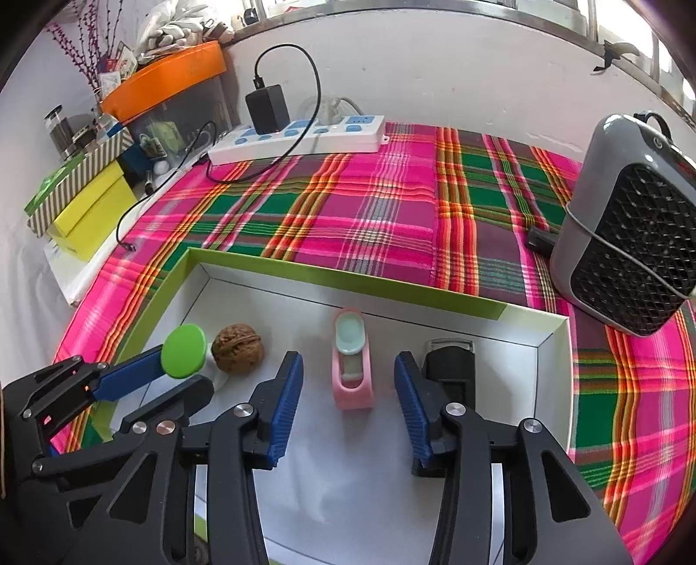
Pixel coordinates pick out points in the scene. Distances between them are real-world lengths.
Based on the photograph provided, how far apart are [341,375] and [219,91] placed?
1.845 ft

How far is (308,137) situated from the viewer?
0.28 m

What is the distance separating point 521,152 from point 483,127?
9.5 cm

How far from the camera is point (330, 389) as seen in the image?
0.438 ft

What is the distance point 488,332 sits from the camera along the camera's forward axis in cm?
12.9

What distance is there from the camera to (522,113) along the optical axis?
272mm

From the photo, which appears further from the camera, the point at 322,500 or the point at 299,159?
the point at 299,159

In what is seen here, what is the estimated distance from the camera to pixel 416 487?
3.86 inches

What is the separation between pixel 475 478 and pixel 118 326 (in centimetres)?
28.2

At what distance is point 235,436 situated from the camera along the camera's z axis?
65 millimetres

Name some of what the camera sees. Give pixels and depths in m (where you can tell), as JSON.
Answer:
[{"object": "green lid", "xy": [184, 351], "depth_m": 0.123}, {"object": "grey fan heater", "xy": [635, 226]}, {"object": "walnut", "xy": [238, 347], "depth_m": 0.130}, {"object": "black charger", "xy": [300, 134]}]

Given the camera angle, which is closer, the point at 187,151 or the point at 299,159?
the point at 299,159

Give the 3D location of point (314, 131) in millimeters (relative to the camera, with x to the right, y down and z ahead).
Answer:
(-39, -199, 288)

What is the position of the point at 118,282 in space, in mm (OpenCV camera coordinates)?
(-253, -11, 218)

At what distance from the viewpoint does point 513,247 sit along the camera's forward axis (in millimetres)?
174

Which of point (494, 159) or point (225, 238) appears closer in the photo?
point (225, 238)

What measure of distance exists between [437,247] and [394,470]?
5.76 inches

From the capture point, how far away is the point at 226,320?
0.17m
